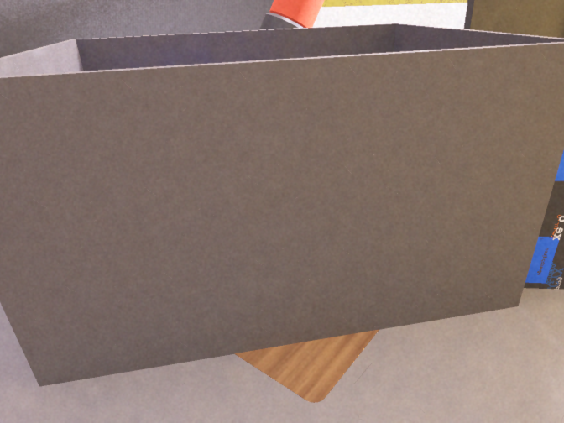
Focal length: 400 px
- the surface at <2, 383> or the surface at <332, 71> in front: The surface at <332, 71>
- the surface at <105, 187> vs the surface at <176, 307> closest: The surface at <105, 187>
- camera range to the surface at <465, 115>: 26.5 centimeters
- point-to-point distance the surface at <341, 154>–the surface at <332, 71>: 5.3 centimeters
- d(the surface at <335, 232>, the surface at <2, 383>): 27.7 centimeters
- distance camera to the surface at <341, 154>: 26.3 centimeters
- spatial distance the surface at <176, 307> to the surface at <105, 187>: 10.2 centimeters
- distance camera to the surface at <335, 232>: 28.9 centimeters
